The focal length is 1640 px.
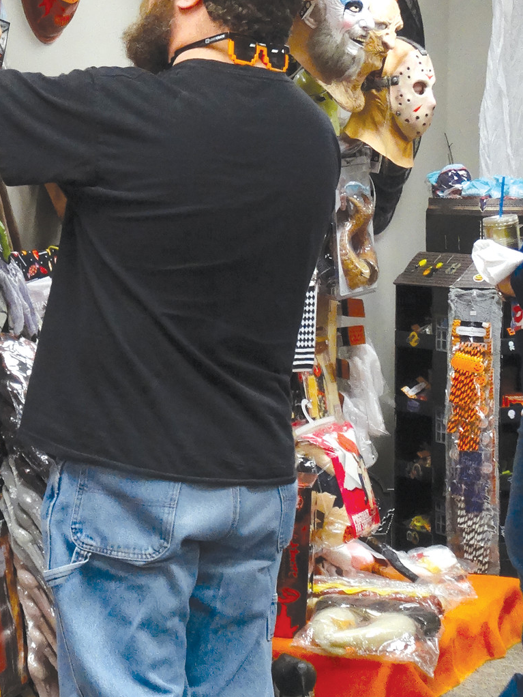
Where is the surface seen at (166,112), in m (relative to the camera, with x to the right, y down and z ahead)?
(-0.13, -0.31, 2.16)

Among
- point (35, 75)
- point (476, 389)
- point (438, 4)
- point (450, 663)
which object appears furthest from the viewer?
point (438, 4)

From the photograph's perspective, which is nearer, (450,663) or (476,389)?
(450,663)

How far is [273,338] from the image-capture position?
2323 millimetres

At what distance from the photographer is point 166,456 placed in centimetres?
220

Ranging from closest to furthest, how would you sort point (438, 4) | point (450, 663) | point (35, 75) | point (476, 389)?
point (35, 75) → point (450, 663) → point (476, 389) → point (438, 4)

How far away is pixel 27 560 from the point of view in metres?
3.14

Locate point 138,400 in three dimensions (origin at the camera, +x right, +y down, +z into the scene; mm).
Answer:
(-166, 70, 2208)

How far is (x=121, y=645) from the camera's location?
2.23 m

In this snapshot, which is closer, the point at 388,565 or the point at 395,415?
the point at 388,565

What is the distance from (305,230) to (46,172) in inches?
15.0

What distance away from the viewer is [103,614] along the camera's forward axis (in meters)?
2.23

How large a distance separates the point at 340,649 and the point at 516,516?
53 centimetres

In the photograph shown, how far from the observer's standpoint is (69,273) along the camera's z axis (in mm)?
2264

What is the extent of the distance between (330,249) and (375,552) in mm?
869

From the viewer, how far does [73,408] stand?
2221 mm

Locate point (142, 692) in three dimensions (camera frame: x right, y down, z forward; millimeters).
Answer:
(-162, 465, 2231)

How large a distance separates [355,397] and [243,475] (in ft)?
9.60

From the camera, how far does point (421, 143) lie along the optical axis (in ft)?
20.9

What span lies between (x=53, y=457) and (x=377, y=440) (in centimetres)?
377

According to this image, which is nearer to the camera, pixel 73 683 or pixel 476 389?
pixel 73 683

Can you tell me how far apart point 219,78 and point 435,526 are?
323cm

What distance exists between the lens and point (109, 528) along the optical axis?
220cm
